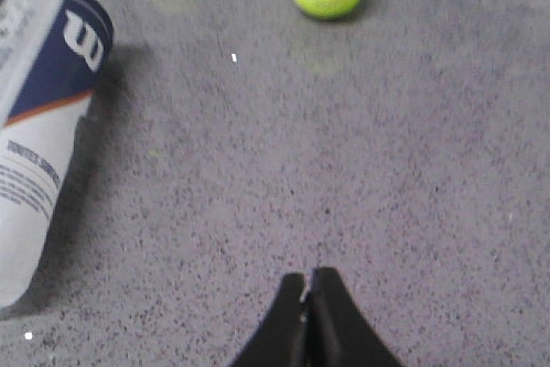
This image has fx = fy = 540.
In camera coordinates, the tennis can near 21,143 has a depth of 295mm.
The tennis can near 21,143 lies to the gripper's left.
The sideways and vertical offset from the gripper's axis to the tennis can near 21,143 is 159mm to the left and 22mm down.
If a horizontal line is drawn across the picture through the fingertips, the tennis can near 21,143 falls above it.
